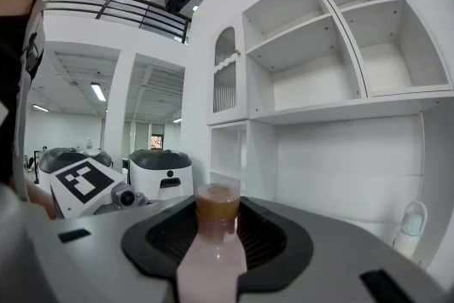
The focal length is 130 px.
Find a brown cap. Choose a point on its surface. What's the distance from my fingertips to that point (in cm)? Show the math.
Where the fingertips would meet: pixel (212, 199), depth ≈ 10.7 cm
Brown cap: pixel (217, 201), depth ≈ 8.4 cm
Forward = object depth - fingertip depth = 8.4 - 10.7 = -2.3 cm
Right of the fingertips ≈ 0.5 cm
Down from the fingertips ≈ -1.0 cm
Distance = √(forward² + right² + down²) = √((-2.3)² + 0.5² + (-1.0)²) = 2.6 cm
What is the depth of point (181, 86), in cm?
285.8
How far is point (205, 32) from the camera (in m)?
1.40
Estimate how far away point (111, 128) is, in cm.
124.4
